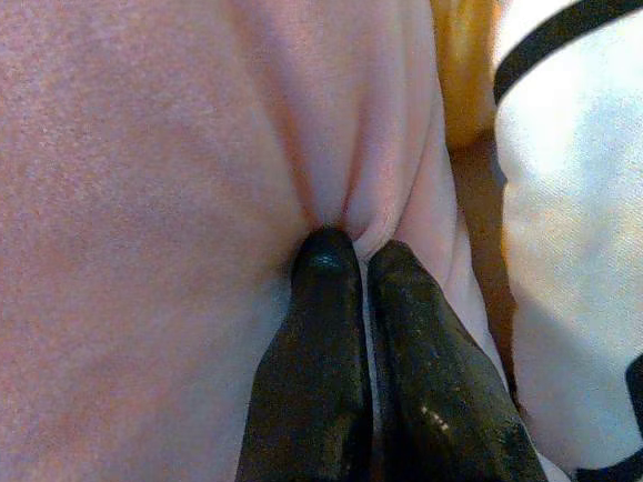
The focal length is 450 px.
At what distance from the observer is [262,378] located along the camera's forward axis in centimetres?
6.3

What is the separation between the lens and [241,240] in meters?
0.077

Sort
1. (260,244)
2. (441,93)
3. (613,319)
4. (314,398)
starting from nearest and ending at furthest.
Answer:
(314,398)
(260,244)
(613,319)
(441,93)

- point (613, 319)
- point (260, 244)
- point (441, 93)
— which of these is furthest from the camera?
point (441, 93)

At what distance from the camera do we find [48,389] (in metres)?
0.064

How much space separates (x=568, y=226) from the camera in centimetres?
10.0

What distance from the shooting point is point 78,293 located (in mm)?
63

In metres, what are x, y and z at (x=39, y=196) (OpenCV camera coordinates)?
(-0.036, -0.006, 0.057)

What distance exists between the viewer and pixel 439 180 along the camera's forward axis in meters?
0.123

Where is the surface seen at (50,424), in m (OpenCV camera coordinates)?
(-0.039, 0.026, 0.065)

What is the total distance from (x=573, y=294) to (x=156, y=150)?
0.096 m

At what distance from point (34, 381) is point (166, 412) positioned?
2.1 cm

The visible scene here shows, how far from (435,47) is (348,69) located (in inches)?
1.79

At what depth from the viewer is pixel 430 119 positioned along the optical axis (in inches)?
4.46

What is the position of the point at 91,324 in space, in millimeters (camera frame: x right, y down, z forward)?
(-33, 12, 65)

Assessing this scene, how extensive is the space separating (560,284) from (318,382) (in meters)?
0.073

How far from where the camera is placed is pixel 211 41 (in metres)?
0.061

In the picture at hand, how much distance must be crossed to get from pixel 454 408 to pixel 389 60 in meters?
0.063

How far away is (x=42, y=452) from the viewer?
0.214 feet

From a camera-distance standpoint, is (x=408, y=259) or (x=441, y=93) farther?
(x=441, y=93)

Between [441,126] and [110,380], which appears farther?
[441,126]

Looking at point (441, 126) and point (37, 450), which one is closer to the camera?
point (37, 450)

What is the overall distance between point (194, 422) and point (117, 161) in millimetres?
47
